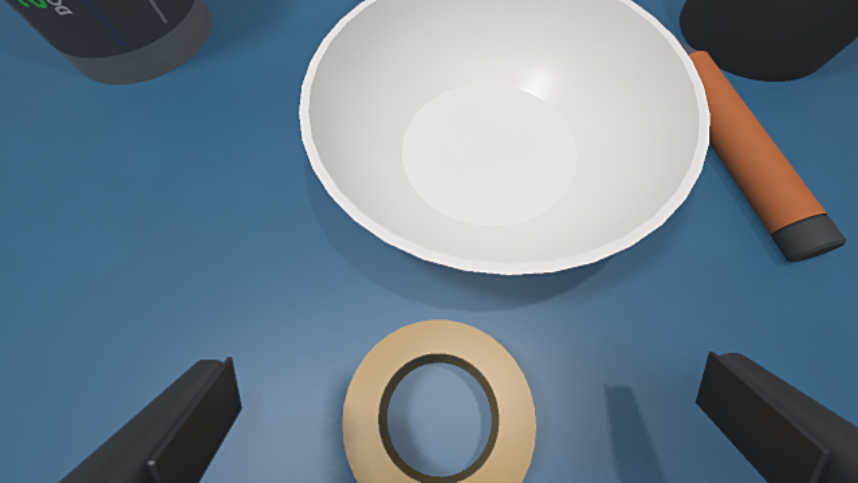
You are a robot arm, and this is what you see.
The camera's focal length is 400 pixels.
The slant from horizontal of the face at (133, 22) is 90°.
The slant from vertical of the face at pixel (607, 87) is 42°.
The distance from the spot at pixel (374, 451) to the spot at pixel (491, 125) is 12.5 centimetres.
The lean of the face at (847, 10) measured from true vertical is 3°.
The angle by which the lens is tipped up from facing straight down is 25°.
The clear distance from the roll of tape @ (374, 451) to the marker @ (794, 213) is 10.2 centimetres.
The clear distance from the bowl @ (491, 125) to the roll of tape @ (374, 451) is 1.6 centimetres.
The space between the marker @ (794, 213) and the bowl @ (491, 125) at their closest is 2.8 centimetres.
